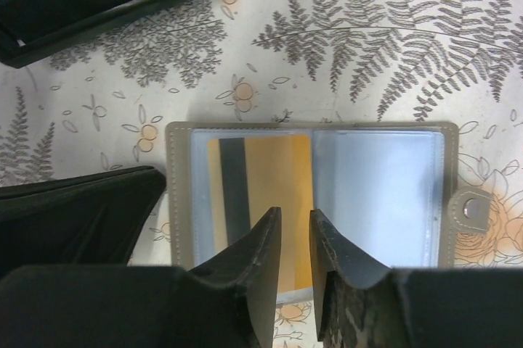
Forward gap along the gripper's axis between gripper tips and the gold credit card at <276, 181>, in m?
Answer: 0.021 m
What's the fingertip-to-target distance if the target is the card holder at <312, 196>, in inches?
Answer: 1.0 in
